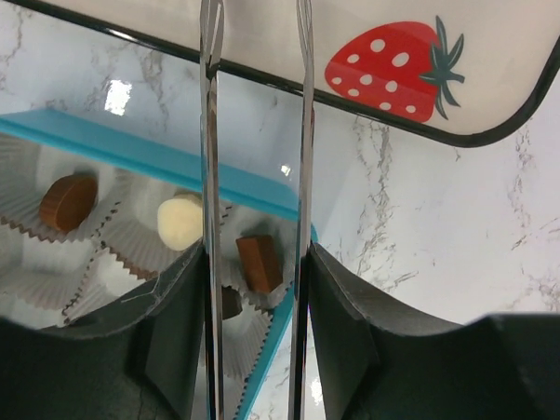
If the gripper shifted slightly right, as seen from its camera, would its distance to the marble become smaller or larger? Smaller
Suppose a robot must pull the white strawberry-printed tray seen at (449, 60), not push it, so it lines up with the image centre. Which side of the white strawberry-printed tray seen at (449, 60) should the gripper hold, right or left? Left
Would nudging the camera rightward bring the marble closer to the middle of the view? Yes
